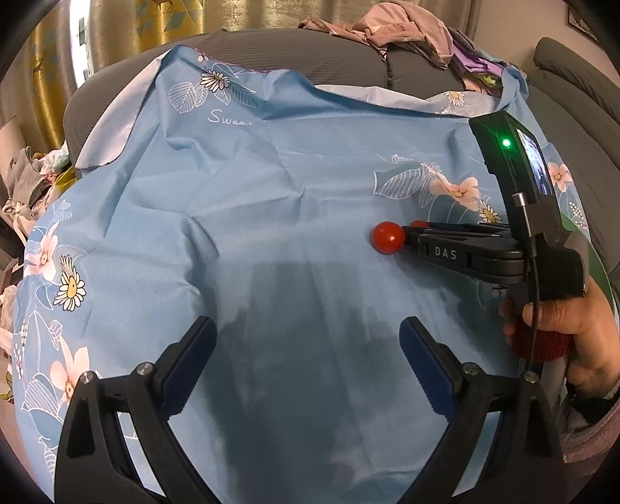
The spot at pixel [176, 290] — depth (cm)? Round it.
About 15 centimetres

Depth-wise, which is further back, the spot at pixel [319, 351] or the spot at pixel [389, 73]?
The spot at pixel [389, 73]

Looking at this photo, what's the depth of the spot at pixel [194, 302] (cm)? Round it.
About 15 centimetres

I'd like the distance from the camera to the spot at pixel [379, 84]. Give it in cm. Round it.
About 43 centimetres

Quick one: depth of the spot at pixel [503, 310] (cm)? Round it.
About 13 centimetres

